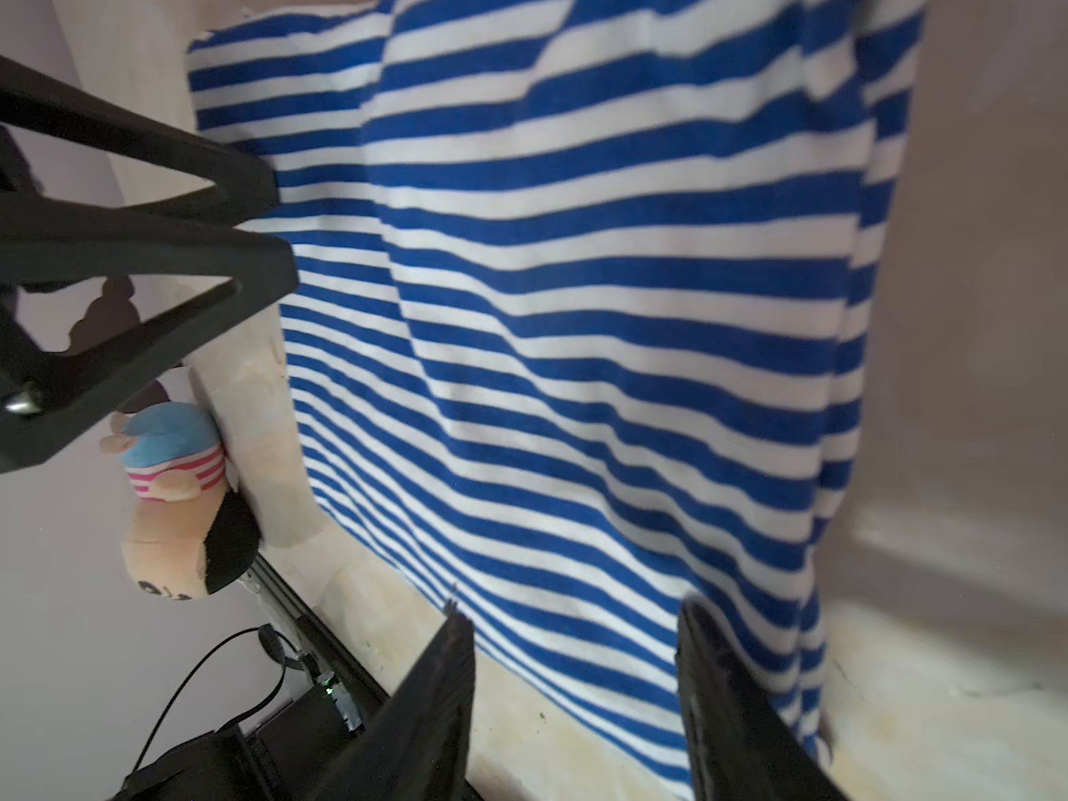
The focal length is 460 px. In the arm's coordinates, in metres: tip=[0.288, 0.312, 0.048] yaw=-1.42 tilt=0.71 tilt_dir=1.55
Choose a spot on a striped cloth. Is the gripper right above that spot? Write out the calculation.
Striped cloth: at (585, 173)
Spot straight below the gripper: (632, 589)
Error right in the picture ≈ -0.009 m
Error up in the picture ≈ 0.084 m
Picture right, in the arm's axes = (cos(yaw), sin(yaw)) = (cos(-1.42), sin(-1.42)) = (0.150, -0.989)
Picture up, in the arm's axes = (-sin(yaw), cos(yaw)) = (0.989, 0.150)
Move = error right · picture right + error up · picture up = -0.009 · (0.150, -0.989) + 0.084 · (0.989, 0.150) = (0.082, 0.022) m
Target = tip + move = (0.288, 0.312) + (0.082, 0.022) = (0.370, 0.334) m
Distance to move = √(0.082² + 0.022²) = 0.085 m
Lined up (within 0.02 m)? 0.085 ≥ 0.02, so no
